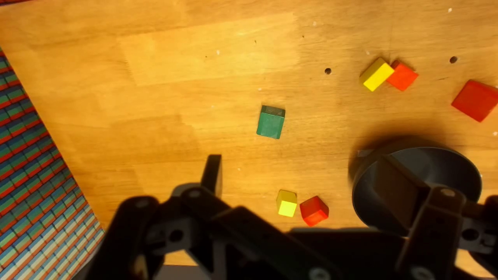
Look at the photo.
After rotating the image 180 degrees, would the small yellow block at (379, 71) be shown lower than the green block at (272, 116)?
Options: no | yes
yes
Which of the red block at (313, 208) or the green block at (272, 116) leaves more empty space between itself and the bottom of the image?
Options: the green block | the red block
the green block
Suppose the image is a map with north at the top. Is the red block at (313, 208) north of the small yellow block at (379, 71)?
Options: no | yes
no
